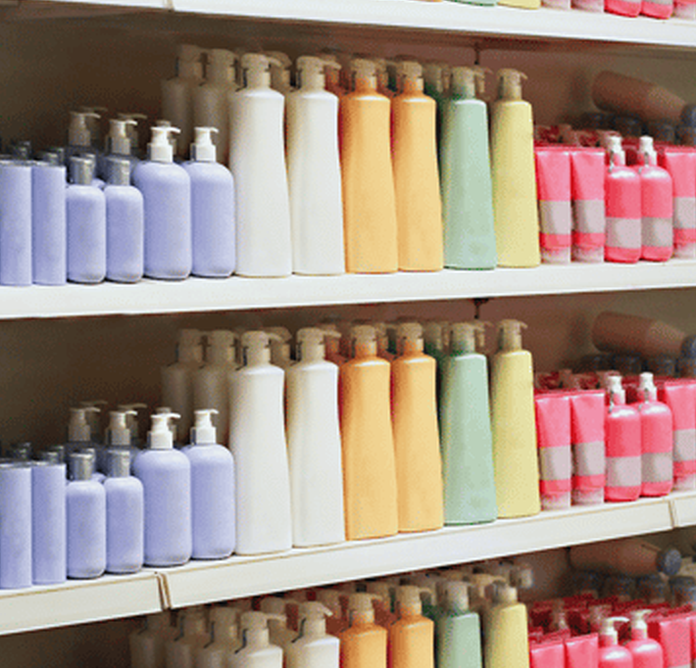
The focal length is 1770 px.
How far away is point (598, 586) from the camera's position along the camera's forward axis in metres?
3.70

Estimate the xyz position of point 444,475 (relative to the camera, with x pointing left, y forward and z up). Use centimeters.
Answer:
(-16, 295, -24)

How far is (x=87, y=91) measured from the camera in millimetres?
2943

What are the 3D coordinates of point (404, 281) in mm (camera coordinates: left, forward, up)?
(-91, 2842, 84)

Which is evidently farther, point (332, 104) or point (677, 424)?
point (677, 424)

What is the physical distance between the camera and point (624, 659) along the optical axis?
10.4 ft

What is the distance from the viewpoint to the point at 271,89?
275 centimetres

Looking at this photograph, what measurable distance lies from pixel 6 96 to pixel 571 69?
135 cm

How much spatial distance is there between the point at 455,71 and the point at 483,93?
0.46 meters

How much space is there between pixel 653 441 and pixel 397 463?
2.10ft

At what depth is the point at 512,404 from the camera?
3023 millimetres

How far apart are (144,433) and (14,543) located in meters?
0.68

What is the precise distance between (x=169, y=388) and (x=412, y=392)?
39 centimetres

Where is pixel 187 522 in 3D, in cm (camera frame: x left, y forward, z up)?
(23, 253, -27)

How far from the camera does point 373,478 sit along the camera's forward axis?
110 inches

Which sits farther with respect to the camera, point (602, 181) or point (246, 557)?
point (602, 181)

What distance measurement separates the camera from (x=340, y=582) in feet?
9.73

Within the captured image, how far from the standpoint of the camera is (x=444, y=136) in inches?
116

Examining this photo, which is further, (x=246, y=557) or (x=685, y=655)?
(x=685, y=655)

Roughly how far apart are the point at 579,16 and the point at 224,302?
3.10 ft

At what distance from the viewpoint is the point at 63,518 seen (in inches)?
94.6
